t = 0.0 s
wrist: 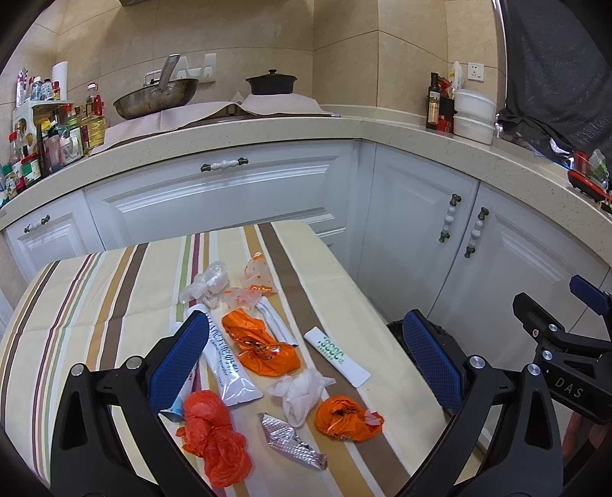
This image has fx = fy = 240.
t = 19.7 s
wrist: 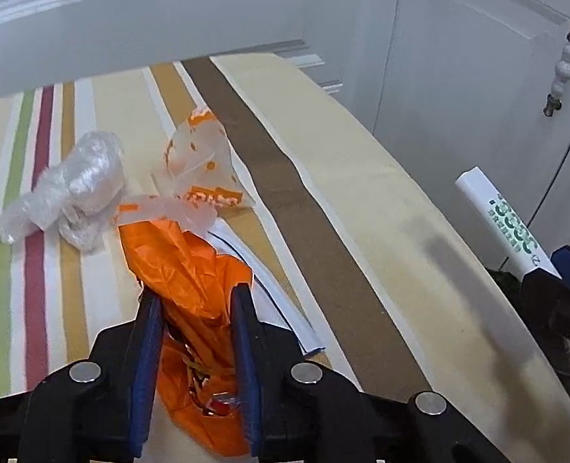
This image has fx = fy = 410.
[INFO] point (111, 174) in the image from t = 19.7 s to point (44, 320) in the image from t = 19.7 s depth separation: 2.8cm
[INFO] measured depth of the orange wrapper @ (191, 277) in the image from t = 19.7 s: 10.9cm
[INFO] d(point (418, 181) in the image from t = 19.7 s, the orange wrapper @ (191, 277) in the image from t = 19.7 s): 63.4cm
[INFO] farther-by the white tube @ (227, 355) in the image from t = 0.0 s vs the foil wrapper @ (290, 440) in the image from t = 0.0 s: 6.5cm
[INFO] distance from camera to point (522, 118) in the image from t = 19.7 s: 45.0cm
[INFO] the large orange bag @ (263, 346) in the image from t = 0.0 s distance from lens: 21.4cm
